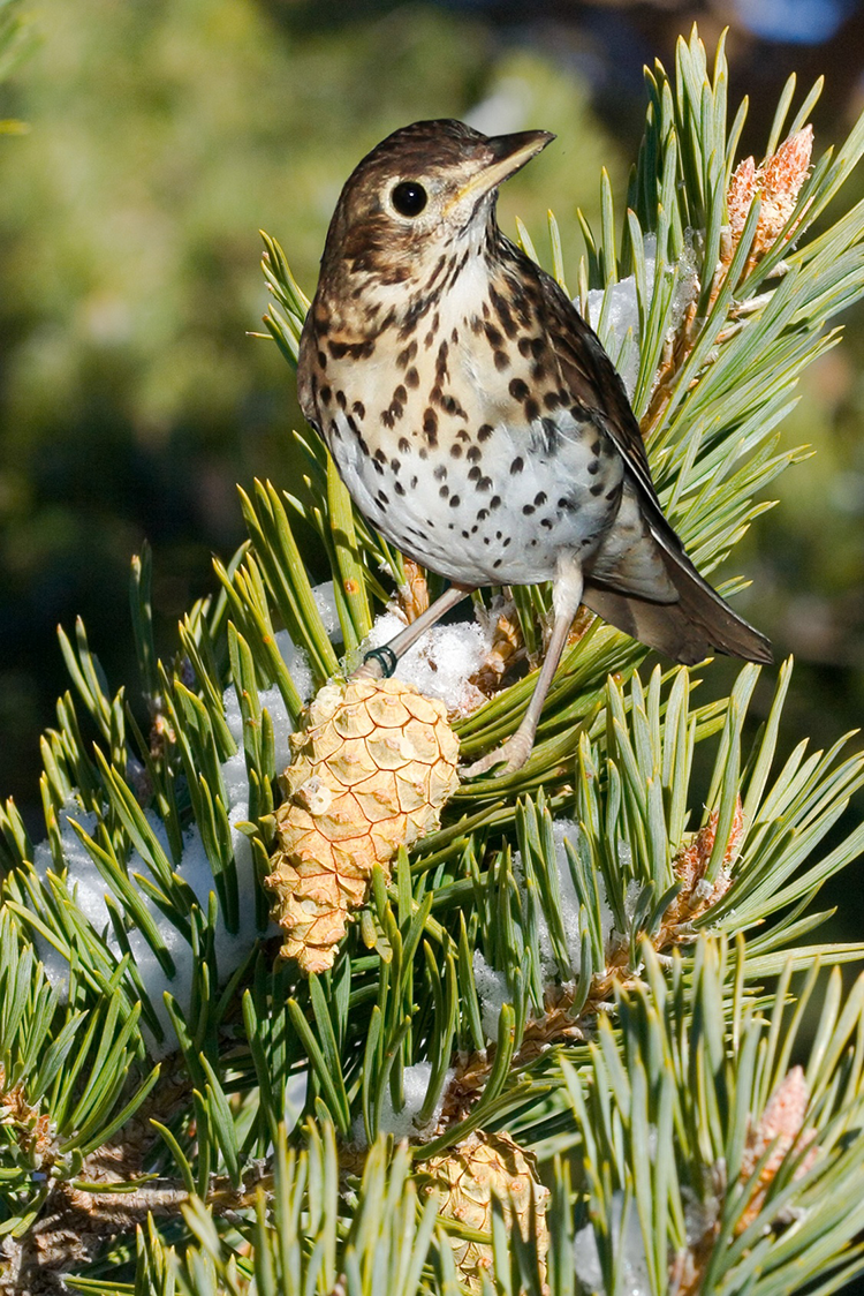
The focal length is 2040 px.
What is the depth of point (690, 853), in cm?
32.6
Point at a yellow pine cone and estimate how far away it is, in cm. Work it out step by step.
Pixel: (355, 804)
Endpoints: (288, 957), (407, 685)
Size in the image = sqrt((407 - 288)**2 + (957 - 685)**2) = 297 px
True size ~ 4.7 cm
Distance = focal length * true size / size in the image = 2040 * 4.7 / 297 = 32.3 cm
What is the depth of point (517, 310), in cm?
43.6
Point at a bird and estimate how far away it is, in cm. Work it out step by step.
Pixel: (490, 415)
Endpoints: (361, 160), (692, 664)
Size in the image = sqrt((692 - 361)**2 + (664 - 160)**2) = 603 px
True size ~ 12.8 cm
Distance = focal length * true size / size in the image = 2040 * 12.8 / 603 = 43.3 cm
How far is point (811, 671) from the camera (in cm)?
58.6
